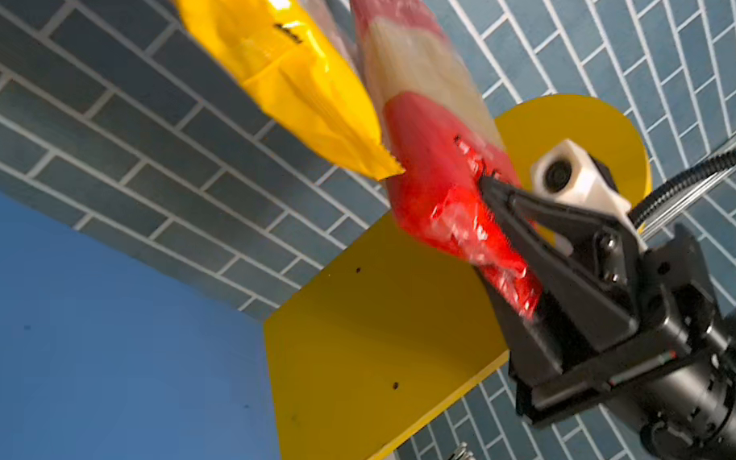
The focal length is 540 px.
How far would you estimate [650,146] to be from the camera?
0.77m

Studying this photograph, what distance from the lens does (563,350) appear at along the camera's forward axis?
0.22m

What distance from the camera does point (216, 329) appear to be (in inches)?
21.39

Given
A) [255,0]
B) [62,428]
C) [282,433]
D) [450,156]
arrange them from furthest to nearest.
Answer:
1. [282,433]
2. [62,428]
3. [450,156]
4. [255,0]

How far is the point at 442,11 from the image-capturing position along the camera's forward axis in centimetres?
54.8

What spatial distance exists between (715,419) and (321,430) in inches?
13.24

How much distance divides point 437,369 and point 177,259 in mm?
372

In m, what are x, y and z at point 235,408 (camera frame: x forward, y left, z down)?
(0.497, 0.109, 0.144)

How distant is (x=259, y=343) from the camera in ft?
1.91

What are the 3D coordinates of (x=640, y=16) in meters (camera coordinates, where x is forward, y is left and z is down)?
(0.610, -0.332, -0.241)

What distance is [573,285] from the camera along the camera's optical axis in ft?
0.63

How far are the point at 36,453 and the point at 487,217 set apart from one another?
0.30m

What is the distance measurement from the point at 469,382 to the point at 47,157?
0.43 metres

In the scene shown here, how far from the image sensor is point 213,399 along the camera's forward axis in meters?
0.49

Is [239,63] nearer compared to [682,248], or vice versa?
[239,63]

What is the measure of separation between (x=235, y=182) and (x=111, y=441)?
0.963ft

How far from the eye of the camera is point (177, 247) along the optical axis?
66.1 cm

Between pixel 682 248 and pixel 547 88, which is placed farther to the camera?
pixel 547 88

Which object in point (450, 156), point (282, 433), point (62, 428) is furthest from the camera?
point (282, 433)

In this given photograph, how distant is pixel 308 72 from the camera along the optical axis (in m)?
0.17

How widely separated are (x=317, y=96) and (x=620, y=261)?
12.9 cm

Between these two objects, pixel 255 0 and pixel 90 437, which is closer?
pixel 255 0

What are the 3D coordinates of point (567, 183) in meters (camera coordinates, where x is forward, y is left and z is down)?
(0.260, -0.101, -0.021)
